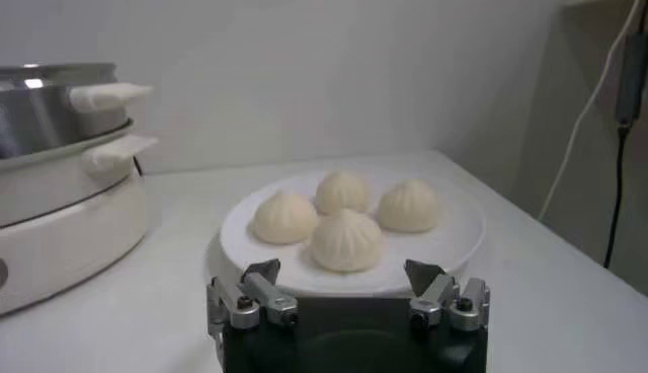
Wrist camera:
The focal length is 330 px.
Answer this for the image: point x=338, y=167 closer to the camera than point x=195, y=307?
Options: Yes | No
No
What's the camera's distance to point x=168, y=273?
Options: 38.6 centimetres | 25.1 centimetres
38.6 centimetres
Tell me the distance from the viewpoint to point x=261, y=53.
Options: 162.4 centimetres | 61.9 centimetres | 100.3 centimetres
61.9 centimetres
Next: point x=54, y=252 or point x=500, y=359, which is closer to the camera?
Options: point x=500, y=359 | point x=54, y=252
point x=500, y=359
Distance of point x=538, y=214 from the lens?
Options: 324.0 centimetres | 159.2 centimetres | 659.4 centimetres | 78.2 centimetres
78.2 centimetres
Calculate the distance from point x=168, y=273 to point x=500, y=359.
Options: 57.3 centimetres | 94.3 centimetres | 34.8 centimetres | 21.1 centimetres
34.8 centimetres
